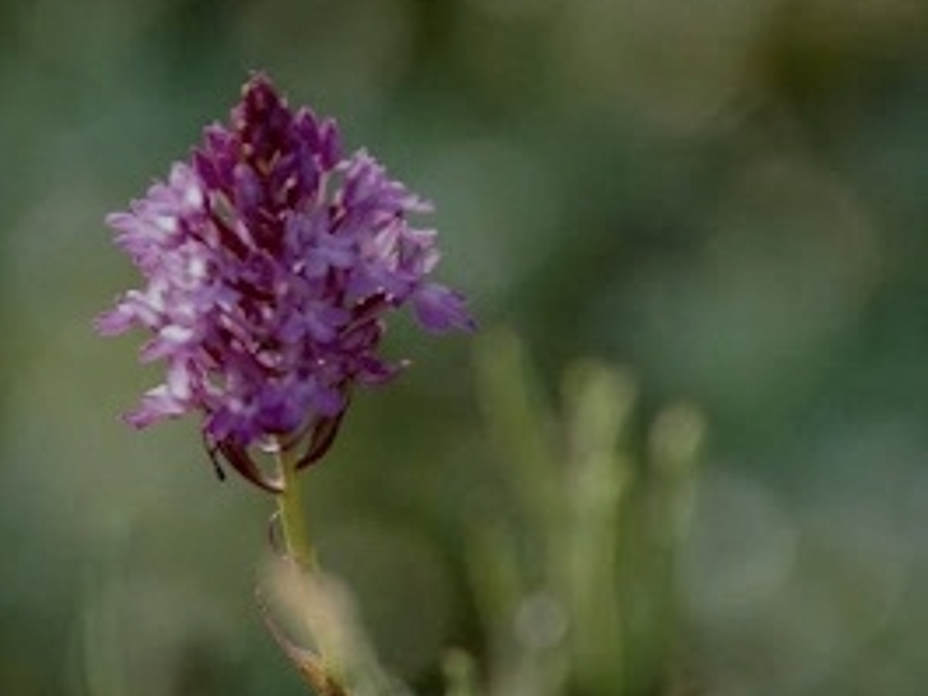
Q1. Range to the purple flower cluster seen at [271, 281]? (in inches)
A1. 26.4 in

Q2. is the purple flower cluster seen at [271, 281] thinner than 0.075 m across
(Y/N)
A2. Y

